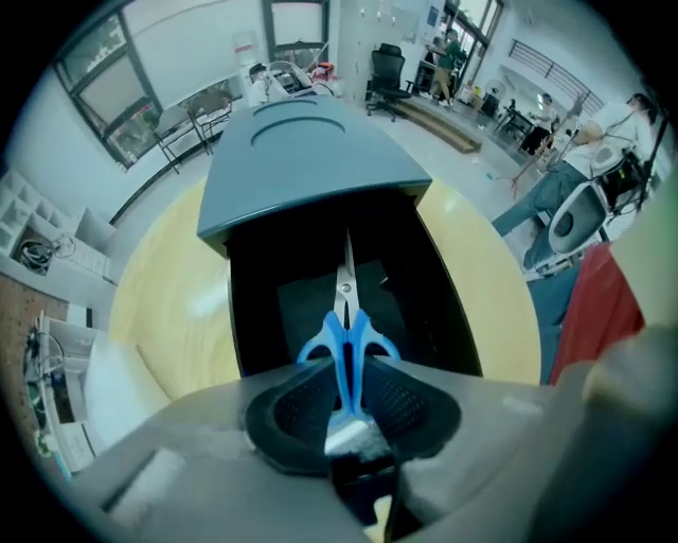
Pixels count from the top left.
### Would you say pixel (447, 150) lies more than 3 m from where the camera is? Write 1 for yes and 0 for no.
0

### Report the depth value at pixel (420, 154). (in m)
1.49 m

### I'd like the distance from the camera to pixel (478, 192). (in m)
1.36 m

